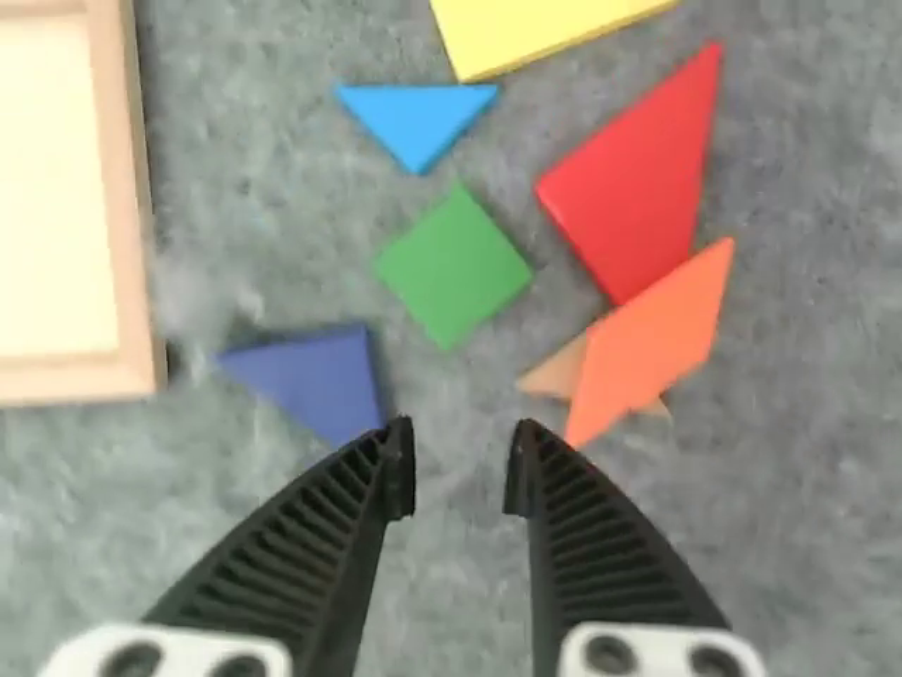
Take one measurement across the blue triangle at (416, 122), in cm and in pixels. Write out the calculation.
Physical size ~ 2.4 cm
Edge pixels: (416, 86), (416, 172)
Size in the image = 172 - 86 = 86 px
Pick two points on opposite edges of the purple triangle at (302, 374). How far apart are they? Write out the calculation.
Physical size ~ 3.0 cm
Edge pixels: (297, 332), (309, 427)
Size in the image = sqrt((309 - 297)**2 + (427 - 332)**2) = 96 px
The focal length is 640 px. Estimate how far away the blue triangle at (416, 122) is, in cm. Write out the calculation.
Depth = focal length * physical size / size in the image = 640 * 2.4 / 86 = 17.9 cm
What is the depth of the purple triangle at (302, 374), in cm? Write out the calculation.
Depth = focal length * physical size / size in the image = 640 * 3.0 / 96 = 20.0 cm
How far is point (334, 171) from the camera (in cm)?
19.4
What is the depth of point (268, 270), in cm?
19.8
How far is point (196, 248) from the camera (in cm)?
19.7
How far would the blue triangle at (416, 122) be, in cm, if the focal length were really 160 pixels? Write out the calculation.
Depth = focal length * physical size / size in the image = 160 * 2.4 / 86 = 4.5 cm
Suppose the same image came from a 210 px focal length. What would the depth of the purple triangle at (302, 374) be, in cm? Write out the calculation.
Depth = focal length * physical size / size in the image = 210 * 3.0 / 96 = 6.6 cm
